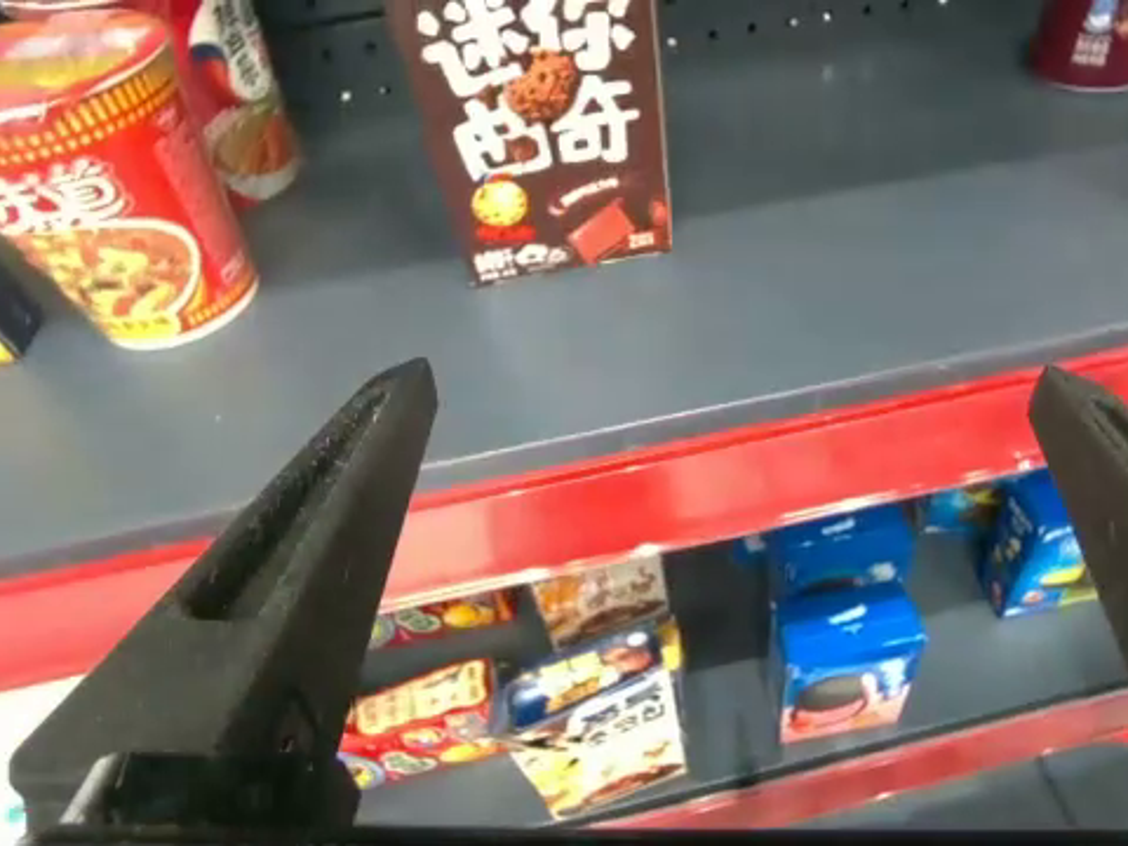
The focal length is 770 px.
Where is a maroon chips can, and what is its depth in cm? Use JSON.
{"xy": [534, 71], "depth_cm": 27.4}
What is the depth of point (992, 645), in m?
0.660
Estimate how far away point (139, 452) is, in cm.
28.6
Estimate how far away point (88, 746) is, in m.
0.066
